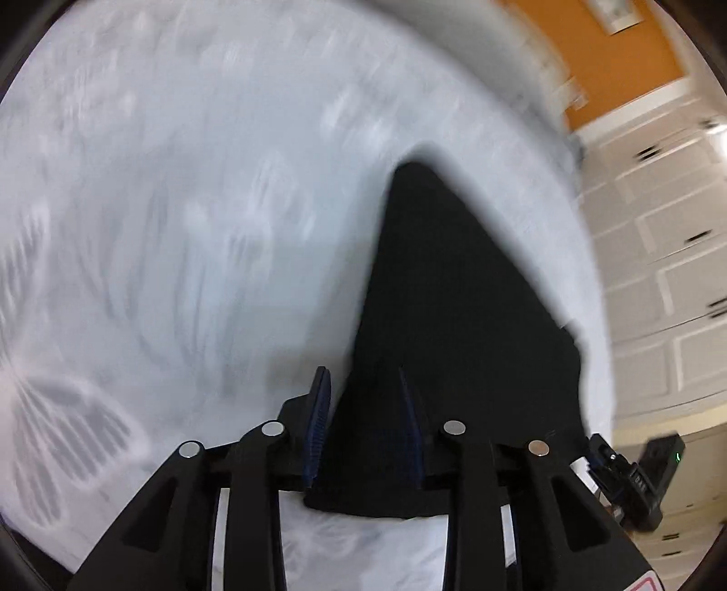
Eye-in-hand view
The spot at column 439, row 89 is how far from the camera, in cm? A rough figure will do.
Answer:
40
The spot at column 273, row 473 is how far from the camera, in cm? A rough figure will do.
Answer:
6
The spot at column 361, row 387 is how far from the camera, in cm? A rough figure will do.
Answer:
16
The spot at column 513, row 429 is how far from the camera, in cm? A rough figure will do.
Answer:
21
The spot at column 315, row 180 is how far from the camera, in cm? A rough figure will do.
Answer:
18
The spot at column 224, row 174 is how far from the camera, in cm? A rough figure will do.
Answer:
14
